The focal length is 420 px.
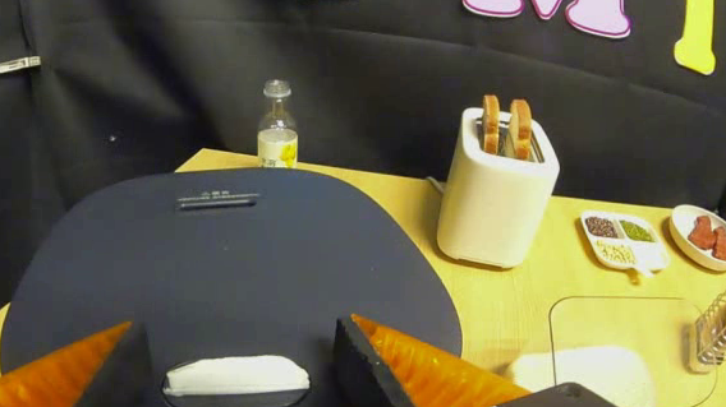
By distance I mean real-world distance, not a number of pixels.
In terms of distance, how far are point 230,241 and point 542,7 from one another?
27.89 inches

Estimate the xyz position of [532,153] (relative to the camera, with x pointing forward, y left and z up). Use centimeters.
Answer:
(49.6, -22.3, 6.4)

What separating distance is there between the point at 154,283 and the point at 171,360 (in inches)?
2.04

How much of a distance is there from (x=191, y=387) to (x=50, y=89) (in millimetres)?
878

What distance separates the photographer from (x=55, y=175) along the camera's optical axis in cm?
75.0

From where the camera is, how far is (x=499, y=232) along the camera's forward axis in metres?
0.50

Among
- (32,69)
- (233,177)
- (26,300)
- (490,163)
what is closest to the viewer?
(26,300)

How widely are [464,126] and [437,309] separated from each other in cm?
39.6

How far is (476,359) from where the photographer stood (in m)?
0.40

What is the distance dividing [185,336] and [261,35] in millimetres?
664

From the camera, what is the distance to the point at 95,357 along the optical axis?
0.10m

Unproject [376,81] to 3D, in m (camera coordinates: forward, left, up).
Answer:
(0.705, -0.032, 0.245)

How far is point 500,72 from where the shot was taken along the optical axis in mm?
684

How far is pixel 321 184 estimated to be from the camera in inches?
10.91

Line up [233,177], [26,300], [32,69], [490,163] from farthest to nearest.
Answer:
[32,69]
[490,163]
[233,177]
[26,300]

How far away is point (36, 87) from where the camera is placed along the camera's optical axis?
2.108 feet

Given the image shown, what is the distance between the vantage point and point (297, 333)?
0.17 meters

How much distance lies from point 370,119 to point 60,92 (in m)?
0.67

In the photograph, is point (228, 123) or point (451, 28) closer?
point (451, 28)

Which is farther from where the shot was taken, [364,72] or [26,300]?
[364,72]

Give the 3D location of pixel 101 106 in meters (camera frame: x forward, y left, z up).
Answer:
(0.719, 0.552, 0.232)

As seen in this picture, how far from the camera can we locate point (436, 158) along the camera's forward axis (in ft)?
2.54
